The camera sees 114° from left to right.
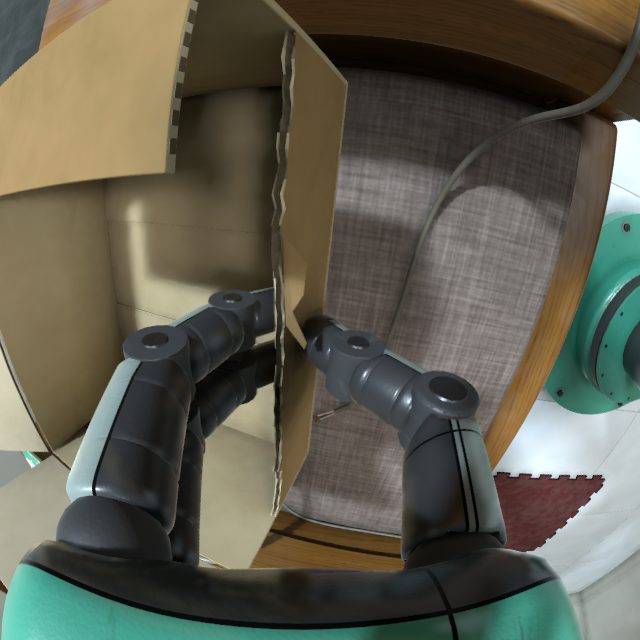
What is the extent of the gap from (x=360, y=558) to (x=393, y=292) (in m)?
0.360

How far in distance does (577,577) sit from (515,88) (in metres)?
2.641

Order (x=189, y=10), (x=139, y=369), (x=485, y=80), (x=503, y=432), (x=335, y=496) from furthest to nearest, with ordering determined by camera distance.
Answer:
(x=335, y=496) → (x=503, y=432) → (x=485, y=80) → (x=139, y=369) → (x=189, y=10)

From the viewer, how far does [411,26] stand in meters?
0.106

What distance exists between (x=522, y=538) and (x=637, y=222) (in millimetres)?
1287

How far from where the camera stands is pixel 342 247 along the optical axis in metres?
0.237

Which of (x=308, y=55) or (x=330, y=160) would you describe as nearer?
(x=308, y=55)

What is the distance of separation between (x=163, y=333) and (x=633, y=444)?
53.75 inches

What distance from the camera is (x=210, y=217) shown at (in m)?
0.141

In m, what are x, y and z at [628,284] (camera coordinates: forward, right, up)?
(0.432, 0.619, 0.071)

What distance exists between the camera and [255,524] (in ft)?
0.449

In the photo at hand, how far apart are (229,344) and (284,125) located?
0.062 m

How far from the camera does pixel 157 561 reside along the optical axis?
0.030 metres

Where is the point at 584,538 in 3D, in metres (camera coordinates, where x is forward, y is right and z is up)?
(0.938, 1.310, -1.082)

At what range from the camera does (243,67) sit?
3.31 inches

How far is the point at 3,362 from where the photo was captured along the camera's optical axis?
0.111 m

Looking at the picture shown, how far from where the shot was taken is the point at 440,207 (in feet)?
0.684

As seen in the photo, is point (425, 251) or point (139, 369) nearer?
point (139, 369)

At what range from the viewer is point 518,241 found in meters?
0.204

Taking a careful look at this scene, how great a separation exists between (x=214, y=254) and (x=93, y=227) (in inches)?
3.48

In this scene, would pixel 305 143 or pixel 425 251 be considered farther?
pixel 425 251

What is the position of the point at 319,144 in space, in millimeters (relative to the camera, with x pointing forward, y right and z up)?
(92, 0, 56)

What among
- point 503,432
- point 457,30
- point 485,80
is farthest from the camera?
point 503,432
